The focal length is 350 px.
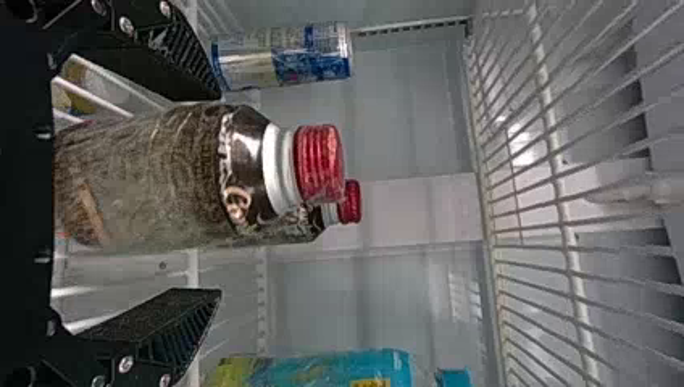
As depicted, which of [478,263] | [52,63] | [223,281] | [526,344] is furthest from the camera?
[478,263]

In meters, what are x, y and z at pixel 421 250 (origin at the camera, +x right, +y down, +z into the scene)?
(0.092, 0.073, 0.433)

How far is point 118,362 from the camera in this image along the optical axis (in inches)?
3.91

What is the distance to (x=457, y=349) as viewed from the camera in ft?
1.357

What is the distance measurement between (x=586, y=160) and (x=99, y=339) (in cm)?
49.3

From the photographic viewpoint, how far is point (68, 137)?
150 millimetres

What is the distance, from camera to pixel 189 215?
146mm

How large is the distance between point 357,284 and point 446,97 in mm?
266

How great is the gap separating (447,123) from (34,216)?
43.4 centimetres

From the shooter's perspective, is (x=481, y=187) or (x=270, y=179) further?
(x=481, y=187)

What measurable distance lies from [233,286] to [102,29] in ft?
1.001

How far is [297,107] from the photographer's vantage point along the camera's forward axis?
1.549 feet

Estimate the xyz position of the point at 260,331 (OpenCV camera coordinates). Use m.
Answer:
(-0.104, 0.167, 0.418)

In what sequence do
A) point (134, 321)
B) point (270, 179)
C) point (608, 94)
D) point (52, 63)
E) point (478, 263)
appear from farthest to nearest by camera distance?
point (478, 263) > point (608, 94) > point (270, 179) > point (134, 321) > point (52, 63)

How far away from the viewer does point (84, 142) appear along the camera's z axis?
147mm

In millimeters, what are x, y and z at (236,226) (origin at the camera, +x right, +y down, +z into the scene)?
(-48, 15, 150)

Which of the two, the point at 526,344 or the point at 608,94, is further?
the point at 526,344

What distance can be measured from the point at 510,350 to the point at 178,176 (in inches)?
15.43

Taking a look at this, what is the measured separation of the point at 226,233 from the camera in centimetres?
15.4

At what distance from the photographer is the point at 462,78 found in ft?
1.491

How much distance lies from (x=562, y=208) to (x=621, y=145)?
0.837 feet

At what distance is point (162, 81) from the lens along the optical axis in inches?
5.90

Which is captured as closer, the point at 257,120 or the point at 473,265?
the point at 257,120
